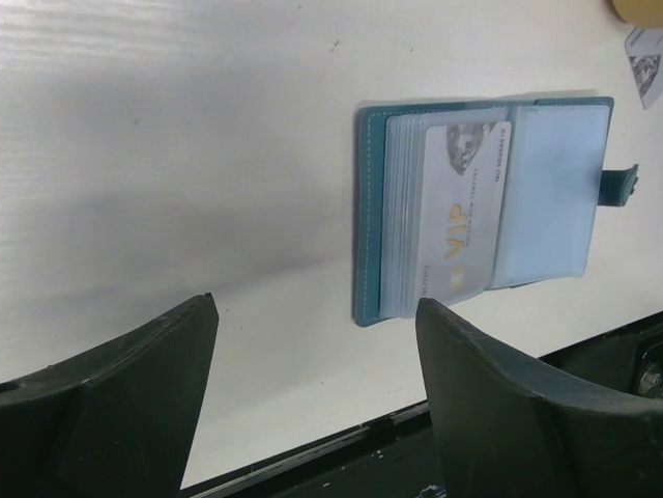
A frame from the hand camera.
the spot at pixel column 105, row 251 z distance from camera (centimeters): 16.0
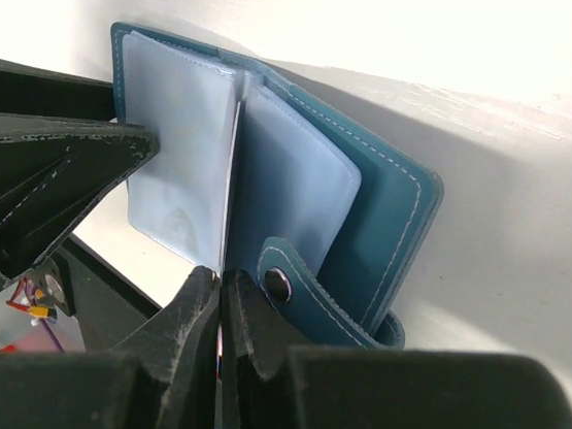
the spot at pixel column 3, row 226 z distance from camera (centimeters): 15.2
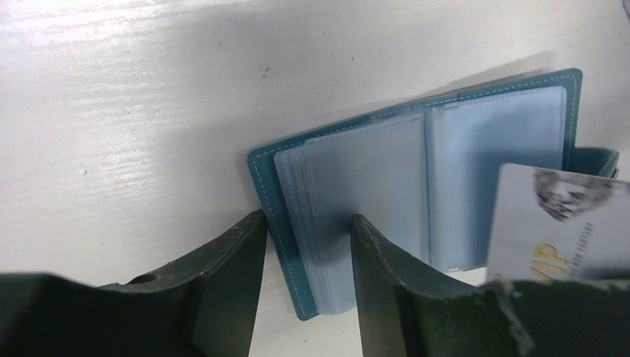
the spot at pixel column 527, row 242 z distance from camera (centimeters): 13.8
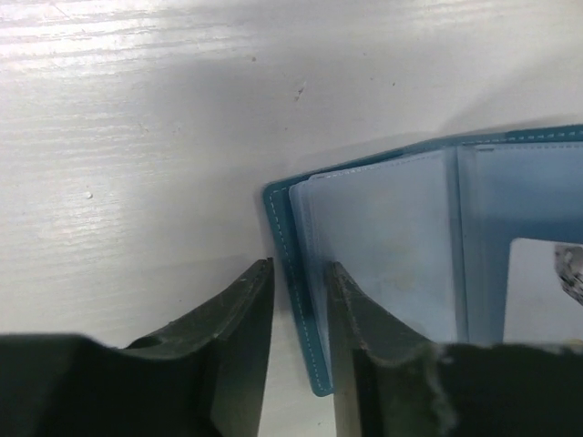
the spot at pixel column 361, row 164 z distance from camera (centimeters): 15.4
